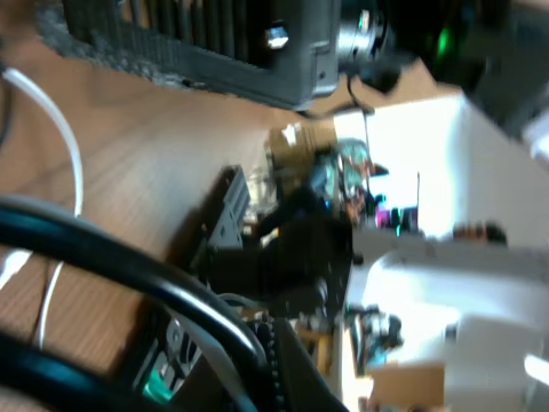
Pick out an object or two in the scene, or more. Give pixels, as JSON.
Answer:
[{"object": "thick black arm cable", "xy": [60, 247]}, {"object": "white cable", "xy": [71, 150]}]

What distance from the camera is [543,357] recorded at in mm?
4250

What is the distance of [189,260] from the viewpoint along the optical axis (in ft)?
1.207

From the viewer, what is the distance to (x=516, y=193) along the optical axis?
141.96 inches

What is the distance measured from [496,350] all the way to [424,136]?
9.113ft

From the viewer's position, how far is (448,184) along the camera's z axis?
3.728m

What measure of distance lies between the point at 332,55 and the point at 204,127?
0.366 metres

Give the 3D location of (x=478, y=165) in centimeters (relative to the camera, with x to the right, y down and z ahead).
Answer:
(193.9, -38.8, 361.6)

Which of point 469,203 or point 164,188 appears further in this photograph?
point 469,203

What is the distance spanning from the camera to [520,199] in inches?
141.99

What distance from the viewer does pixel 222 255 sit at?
0.362 meters

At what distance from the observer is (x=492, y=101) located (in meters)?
0.208

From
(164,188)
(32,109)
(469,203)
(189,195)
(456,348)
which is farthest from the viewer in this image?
(456,348)

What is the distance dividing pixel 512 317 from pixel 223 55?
1.085 feet

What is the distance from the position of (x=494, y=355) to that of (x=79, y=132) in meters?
5.381

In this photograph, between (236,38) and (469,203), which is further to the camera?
(469,203)

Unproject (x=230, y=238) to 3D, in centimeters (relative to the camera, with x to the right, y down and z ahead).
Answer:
(-5.4, 3.9, 44.7)

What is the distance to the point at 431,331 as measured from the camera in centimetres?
460.1
